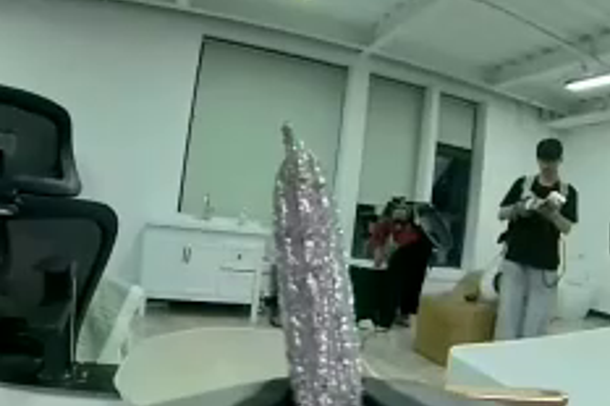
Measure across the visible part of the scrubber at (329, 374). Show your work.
Actual size ≈ 1.8 cm
Edge pixels: (288, 377), (359, 373)
Size in the image = √((359 − 288)² + (377 − 373)²) = 71 px
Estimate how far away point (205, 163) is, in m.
3.65
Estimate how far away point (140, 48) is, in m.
3.38
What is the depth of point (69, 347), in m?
0.49
